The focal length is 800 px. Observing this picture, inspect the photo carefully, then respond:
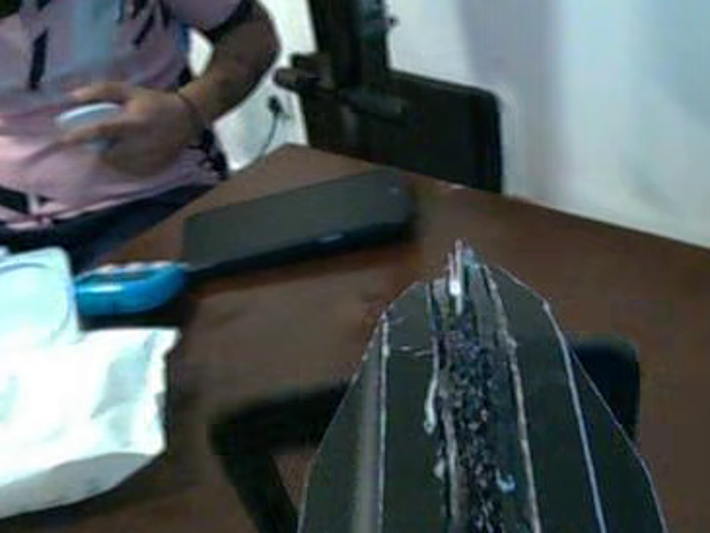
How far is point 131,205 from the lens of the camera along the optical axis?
882 millimetres

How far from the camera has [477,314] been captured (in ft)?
0.304

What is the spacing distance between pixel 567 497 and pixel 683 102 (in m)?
0.969

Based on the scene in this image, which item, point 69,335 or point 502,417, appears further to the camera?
point 69,335

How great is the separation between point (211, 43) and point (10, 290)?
562 millimetres

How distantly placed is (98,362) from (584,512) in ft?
1.237

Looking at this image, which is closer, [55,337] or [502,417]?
[502,417]

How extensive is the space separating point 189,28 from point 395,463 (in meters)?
0.909

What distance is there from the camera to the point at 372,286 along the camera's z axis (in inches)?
19.24

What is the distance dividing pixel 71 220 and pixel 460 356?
85.6cm

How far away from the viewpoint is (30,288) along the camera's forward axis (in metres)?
0.435

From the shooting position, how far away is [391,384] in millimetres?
84

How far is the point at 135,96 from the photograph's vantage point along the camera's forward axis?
0.835 meters

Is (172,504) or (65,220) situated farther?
(65,220)

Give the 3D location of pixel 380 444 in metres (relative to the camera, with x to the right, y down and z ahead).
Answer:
(0.002, 0.017, 0.077)

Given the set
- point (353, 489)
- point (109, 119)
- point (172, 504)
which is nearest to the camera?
point (353, 489)

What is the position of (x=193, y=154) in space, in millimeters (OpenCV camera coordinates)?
(-184, -129, 903)

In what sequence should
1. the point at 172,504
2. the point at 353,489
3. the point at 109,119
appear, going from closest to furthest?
1. the point at 353,489
2. the point at 172,504
3. the point at 109,119

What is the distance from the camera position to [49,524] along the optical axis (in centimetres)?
37.3

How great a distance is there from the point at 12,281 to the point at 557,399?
412 millimetres

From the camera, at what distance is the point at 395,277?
0.491 meters

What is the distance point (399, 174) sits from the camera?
22.58 inches

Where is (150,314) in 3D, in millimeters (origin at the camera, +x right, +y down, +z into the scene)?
(-128, 29, 503)
